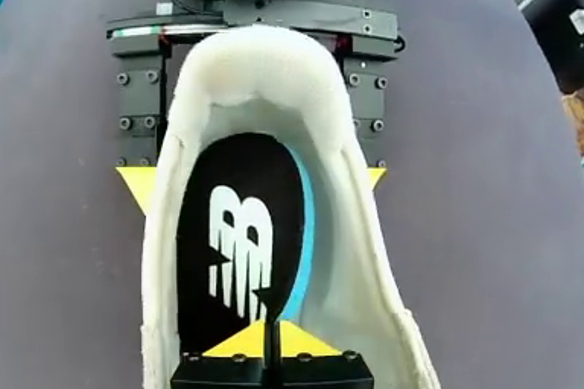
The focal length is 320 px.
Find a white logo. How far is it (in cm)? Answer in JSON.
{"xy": [234, 221], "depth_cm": 12.1}
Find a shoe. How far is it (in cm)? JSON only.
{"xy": [262, 175], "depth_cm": 12.3}
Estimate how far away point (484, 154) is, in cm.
22.0
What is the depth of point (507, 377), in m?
0.183
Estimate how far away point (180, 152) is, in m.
0.095
